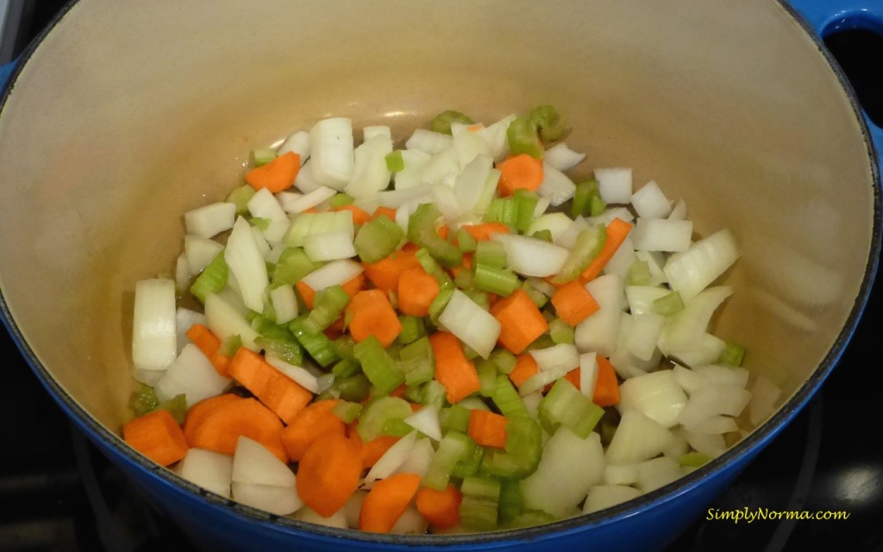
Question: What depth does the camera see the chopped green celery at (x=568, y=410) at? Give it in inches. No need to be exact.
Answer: 14 in.

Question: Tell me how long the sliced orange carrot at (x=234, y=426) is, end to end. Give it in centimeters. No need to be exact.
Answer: 3 cm.

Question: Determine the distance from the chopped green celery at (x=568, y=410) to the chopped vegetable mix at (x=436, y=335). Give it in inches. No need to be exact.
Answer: 2 in.

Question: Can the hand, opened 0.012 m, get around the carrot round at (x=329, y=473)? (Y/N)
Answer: N.

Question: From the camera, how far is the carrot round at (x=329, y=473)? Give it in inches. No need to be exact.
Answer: 13 in.

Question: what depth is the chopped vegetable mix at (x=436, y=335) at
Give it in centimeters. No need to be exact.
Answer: 37 cm.

